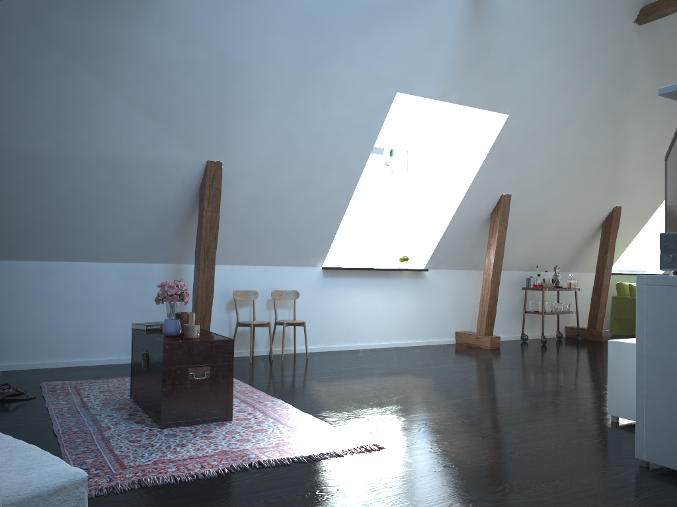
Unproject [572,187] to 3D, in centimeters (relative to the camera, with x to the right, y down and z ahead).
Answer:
(294, -84, 738)

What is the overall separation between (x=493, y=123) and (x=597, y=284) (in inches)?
128

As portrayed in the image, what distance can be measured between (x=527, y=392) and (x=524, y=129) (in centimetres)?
311

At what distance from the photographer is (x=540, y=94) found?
6137 mm

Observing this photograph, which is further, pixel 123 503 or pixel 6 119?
pixel 6 119

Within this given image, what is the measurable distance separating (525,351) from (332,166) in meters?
3.25

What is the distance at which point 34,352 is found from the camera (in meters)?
5.17

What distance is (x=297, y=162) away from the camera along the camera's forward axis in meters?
5.54

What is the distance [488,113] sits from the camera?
6135mm

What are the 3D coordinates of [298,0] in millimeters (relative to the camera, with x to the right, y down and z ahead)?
(-310, -1963, 4550)

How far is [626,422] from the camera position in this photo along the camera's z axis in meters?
3.65

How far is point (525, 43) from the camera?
222 inches

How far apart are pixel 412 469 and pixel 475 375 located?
2.68 m

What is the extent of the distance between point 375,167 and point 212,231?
26.4 ft

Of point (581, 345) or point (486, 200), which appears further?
point (581, 345)

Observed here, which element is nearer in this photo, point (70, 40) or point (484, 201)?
point (70, 40)

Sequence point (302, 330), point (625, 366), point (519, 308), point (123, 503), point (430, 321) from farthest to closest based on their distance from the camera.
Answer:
point (519, 308)
point (430, 321)
point (302, 330)
point (625, 366)
point (123, 503)

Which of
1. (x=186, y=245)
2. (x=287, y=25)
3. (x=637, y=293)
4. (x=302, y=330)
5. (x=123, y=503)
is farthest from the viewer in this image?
(x=302, y=330)

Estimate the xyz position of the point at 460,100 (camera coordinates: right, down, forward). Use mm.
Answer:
(1206, -1513, 5795)

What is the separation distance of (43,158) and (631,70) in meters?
5.95

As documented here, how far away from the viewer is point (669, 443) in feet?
8.83

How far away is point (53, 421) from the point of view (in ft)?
11.2

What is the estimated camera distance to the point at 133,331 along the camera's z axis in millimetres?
4062
